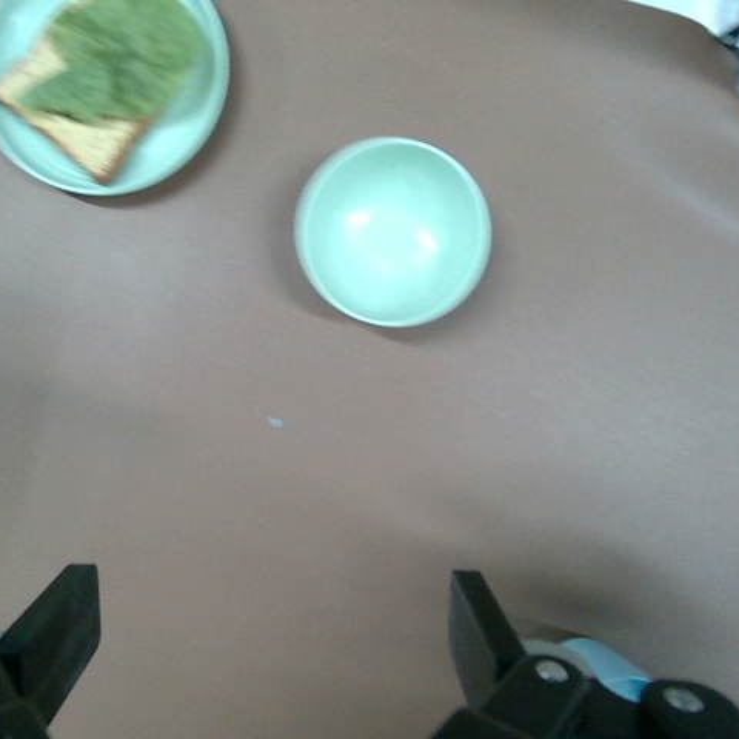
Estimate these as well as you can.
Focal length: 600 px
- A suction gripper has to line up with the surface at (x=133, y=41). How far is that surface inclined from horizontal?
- around 7°
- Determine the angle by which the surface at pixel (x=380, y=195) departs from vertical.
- around 61°
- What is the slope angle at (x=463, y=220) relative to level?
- around 61°
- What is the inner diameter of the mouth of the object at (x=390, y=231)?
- around 5.0 inches
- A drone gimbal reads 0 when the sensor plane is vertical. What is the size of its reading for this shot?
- around 87°
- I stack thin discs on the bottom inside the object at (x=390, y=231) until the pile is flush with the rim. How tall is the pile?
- around 1.5 inches
